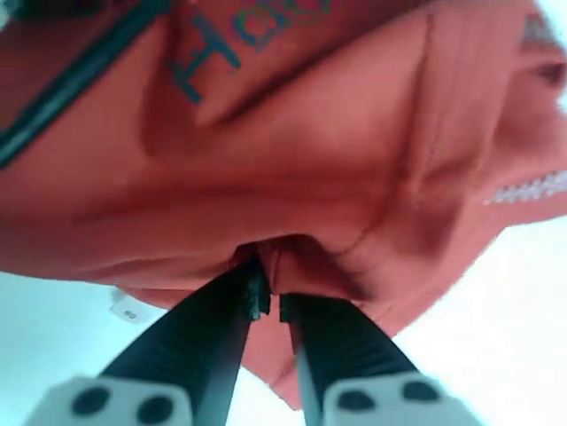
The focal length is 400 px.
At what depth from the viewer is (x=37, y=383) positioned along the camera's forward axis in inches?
6.73

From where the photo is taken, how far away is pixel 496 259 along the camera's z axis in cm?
16.1

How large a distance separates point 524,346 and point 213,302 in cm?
14.0

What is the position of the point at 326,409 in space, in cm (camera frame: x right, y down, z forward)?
(0.9, 3.6, 7.2)

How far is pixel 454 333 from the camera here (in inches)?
6.63

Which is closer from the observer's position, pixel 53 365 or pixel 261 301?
pixel 261 301

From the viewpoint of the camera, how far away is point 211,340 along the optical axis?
3.63 inches

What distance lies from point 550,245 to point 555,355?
51 millimetres

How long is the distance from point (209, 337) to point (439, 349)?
11.7cm

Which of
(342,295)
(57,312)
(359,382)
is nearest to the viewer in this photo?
(359,382)

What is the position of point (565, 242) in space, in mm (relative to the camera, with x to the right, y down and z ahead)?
(114, 14, 160)

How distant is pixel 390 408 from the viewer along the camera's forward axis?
0.234ft

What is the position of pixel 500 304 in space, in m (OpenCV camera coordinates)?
(0.091, 0.040, 0.166)

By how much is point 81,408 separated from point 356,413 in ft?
0.15

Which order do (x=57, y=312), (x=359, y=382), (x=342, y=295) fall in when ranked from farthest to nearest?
1. (x=57, y=312)
2. (x=342, y=295)
3. (x=359, y=382)

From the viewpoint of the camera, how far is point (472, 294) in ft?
0.54

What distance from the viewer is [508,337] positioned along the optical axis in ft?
0.56

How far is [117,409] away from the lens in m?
0.07

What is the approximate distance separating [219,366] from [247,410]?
102mm

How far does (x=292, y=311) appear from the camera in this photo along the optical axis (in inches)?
4.48

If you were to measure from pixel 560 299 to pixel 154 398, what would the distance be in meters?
0.17

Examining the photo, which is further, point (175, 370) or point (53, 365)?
point (53, 365)

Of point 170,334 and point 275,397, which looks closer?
point 170,334
